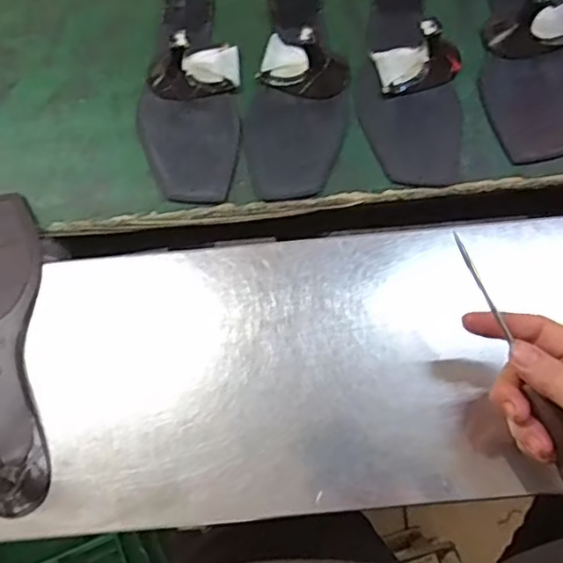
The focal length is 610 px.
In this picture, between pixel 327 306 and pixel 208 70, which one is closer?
pixel 327 306

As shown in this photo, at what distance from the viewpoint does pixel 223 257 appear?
47.3 centimetres

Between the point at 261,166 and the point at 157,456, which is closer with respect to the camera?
the point at 157,456

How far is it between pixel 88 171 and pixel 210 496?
28.1cm

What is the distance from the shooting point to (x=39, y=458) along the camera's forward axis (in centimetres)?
42.5

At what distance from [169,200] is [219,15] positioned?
0.602ft

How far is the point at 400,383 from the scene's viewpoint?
17.05 inches

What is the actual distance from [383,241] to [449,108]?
144 millimetres

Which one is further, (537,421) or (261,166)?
(261,166)

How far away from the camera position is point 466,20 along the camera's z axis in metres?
0.55

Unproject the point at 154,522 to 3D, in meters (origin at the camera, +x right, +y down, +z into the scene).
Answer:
(-0.087, 0.165, 0.416)

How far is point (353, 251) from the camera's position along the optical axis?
0.46 metres

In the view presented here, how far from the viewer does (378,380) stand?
43.3 centimetres

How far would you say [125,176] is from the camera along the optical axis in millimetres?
511

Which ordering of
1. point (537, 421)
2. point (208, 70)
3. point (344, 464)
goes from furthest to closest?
point (208, 70) → point (344, 464) → point (537, 421)

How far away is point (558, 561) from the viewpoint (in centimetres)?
45.8

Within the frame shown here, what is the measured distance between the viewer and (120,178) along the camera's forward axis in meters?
0.51

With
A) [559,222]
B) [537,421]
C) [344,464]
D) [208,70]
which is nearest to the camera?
[537,421]

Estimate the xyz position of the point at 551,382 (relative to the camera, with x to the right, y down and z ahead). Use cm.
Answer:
(15.1, 5.7, 34.3)

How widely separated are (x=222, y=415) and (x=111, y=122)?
0.27m

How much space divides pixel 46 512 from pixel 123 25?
1.356 feet

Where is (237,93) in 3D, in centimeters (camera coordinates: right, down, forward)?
(-3.7, -16.0, 52.7)

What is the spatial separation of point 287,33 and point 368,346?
0.930 feet
